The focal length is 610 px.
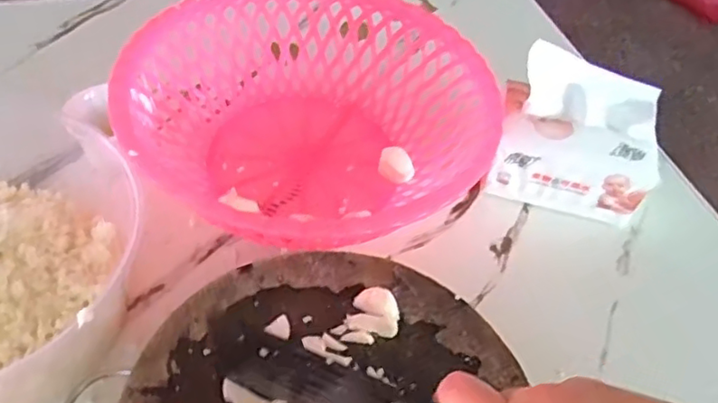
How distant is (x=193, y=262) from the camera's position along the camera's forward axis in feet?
1.588

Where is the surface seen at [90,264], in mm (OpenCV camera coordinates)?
(-191, 45, 426)

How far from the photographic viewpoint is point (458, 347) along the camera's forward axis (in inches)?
16.40

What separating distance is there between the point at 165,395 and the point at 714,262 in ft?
1.537

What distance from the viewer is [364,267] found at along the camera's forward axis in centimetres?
44.9

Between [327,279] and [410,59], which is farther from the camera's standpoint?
[410,59]

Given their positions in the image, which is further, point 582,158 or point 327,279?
point 582,158

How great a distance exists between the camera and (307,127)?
590mm

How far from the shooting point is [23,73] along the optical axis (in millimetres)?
623

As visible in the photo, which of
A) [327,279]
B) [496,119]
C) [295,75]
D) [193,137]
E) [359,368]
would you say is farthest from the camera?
[295,75]

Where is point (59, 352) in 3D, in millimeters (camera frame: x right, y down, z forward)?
(-191, 96, 378)

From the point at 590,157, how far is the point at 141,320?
0.381 meters

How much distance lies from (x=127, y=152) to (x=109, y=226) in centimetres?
6.9

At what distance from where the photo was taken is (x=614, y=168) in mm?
514

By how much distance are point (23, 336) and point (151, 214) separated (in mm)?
154

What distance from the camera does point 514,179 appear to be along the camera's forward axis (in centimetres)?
54.2

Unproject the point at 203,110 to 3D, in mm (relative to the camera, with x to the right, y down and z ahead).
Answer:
(-146, -85, 566)

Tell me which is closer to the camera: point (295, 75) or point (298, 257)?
point (298, 257)

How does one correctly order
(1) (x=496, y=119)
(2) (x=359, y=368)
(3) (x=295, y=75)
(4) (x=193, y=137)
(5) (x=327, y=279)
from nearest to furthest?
(2) (x=359, y=368), (5) (x=327, y=279), (1) (x=496, y=119), (4) (x=193, y=137), (3) (x=295, y=75)

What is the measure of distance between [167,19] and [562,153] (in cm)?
35.7

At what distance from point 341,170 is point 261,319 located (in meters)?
0.183

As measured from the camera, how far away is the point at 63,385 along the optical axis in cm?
38.8

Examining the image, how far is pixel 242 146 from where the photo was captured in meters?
0.559
